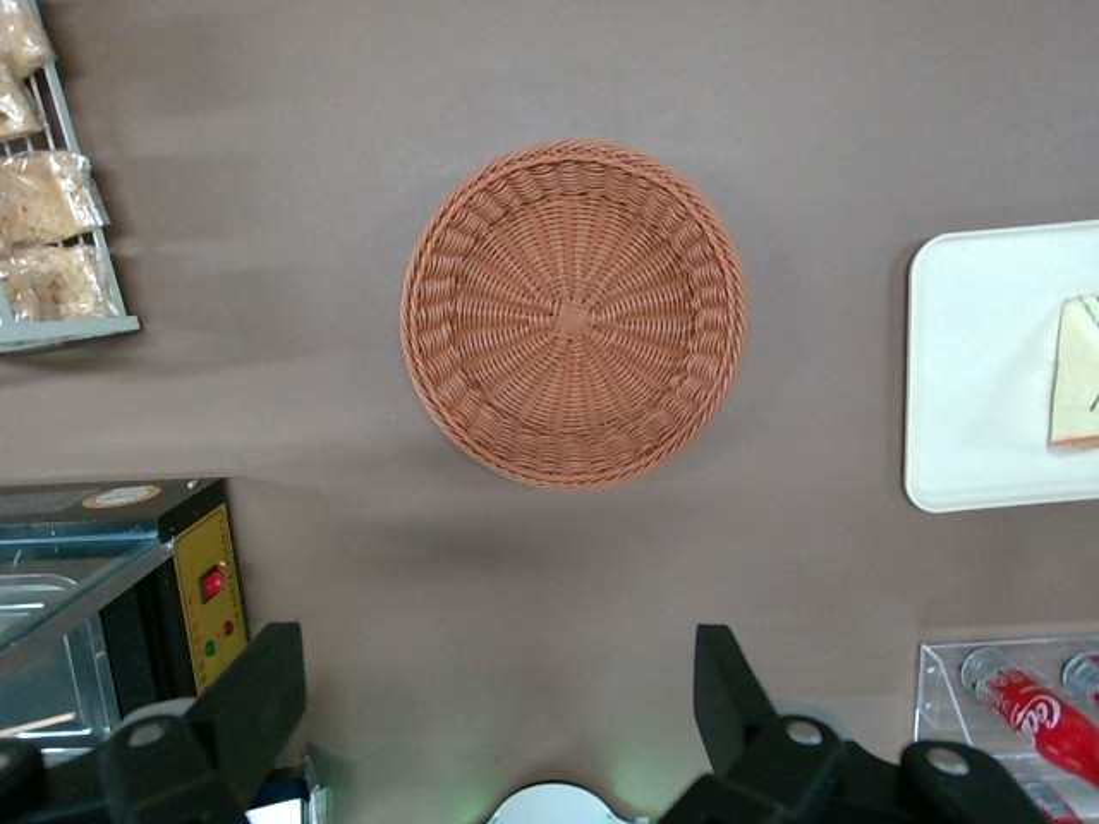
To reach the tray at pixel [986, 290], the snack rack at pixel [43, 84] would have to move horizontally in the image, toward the right.
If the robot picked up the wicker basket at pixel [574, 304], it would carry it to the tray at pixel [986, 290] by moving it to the right in the frame.
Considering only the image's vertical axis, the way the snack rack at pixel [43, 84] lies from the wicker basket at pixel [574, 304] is up.
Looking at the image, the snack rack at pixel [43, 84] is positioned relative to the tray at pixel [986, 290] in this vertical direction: up.
